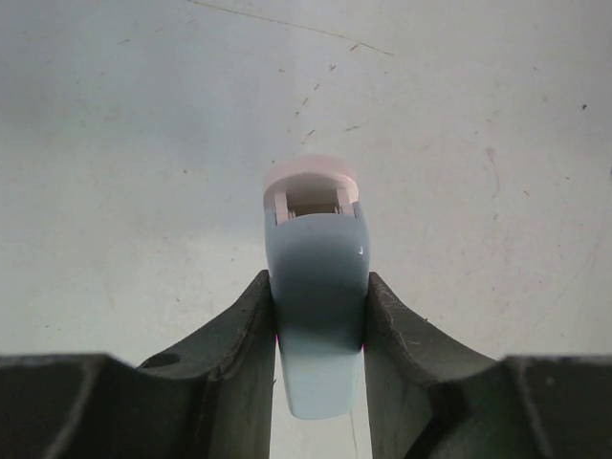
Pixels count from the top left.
please estimate depth for the spot at pixel (217, 157)
Measure in cm. Round it. Reply in plain English. -> Approximately 23 cm.
please estimate depth for the spot at pixel (251, 117)
Measure in cm. Round it. Reply in plain English. -> Approximately 23 cm.
please estimate depth for the spot at pixel (426, 168)
Measure in cm. Round it. Reply in plain English. -> Approximately 29 cm.
please estimate depth for the spot at pixel (484, 113)
Measure in cm. Round it. Reply in plain English. -> Approximately 30 cm.
please estimate depth for the spot at pixel (573, 46)
Measure in cm. Round it. Reply in plain English. -> Approximately 32 cm.
please estimate depth for the spot at pixel (429, 372)
Measure in cm. Round it. Reply in plain English. -> Approximately 6 cm.
